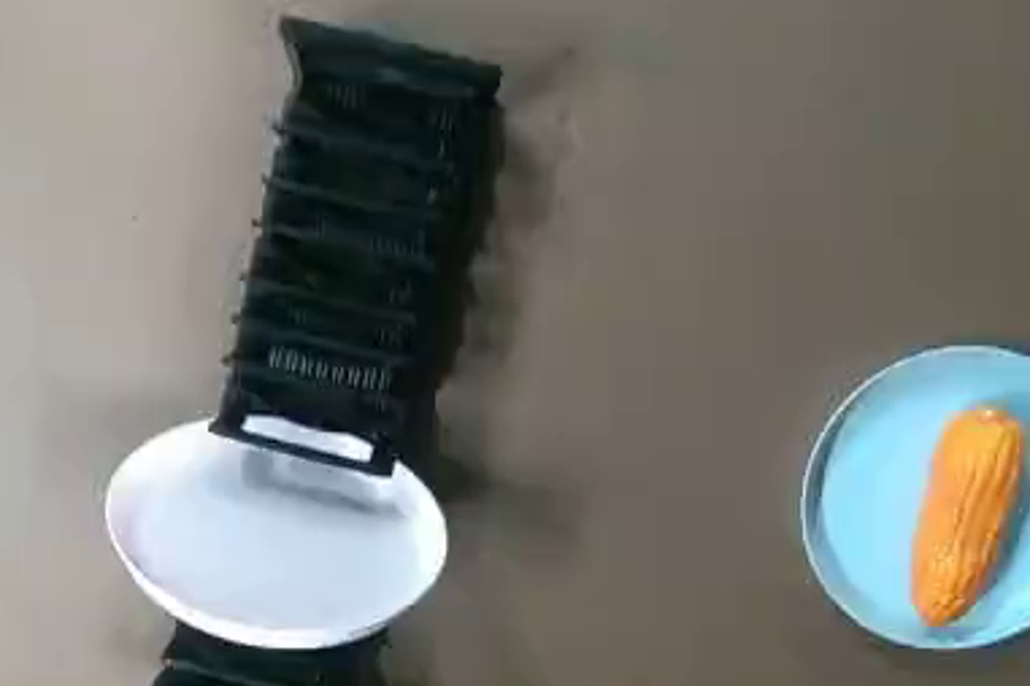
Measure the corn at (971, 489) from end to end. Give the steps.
Actual size ≈ 13.0 cm
Edge pixels: (943, 626), (989, 409)
Size in pixels = √((989 - 943)² + (626 - 409)²) = 222 px
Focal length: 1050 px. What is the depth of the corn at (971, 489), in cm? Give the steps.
Depth = focal length × actual size / size in pixels = 1050 × 13.0 / 222 = 61.5 cm
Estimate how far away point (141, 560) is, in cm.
53.3
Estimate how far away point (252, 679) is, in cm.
61.4
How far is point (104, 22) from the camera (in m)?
0.615
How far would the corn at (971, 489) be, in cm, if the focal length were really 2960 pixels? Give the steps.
Depth = focal length × actual size / size in pixels = 2960 × 13.0 / 222 = 173.3 cm
